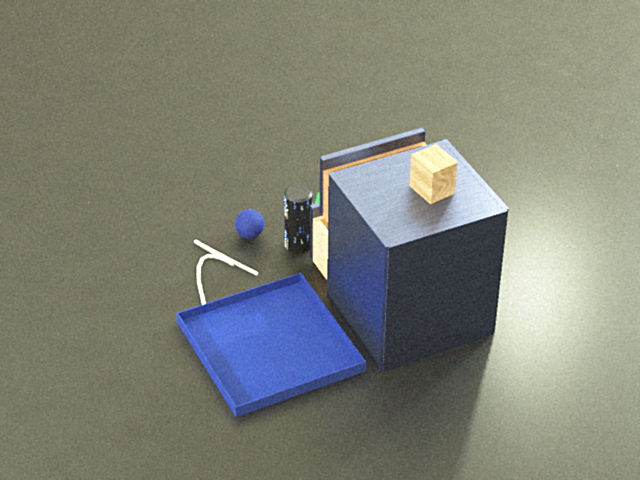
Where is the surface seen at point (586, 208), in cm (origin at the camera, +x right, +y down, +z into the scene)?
(52.9, -6.3, 311.9)

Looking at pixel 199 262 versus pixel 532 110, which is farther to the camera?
pixel 532 110

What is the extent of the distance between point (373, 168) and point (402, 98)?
690 millimetres

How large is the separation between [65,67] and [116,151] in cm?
33.7

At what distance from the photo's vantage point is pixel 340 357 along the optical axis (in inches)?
109.88

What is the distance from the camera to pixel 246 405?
8.787 ft

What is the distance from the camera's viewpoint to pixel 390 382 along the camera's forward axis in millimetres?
2749

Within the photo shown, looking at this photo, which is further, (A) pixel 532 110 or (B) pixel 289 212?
(A) pixel 532 110

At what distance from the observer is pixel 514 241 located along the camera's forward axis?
9.975ft

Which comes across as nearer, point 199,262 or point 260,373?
point 260,373

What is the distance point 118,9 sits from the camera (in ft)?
12.017

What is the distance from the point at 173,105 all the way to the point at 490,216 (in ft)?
3.209

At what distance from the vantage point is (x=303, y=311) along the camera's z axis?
2.881m

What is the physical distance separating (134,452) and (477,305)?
0.652 m

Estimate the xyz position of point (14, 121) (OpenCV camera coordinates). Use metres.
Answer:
(-0.647, -0.251, 3.326)

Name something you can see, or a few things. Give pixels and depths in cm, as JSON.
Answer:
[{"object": "ball", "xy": [249, 223], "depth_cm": 300.2}]

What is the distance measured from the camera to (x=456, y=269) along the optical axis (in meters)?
2.688

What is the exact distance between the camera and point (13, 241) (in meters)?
3.029
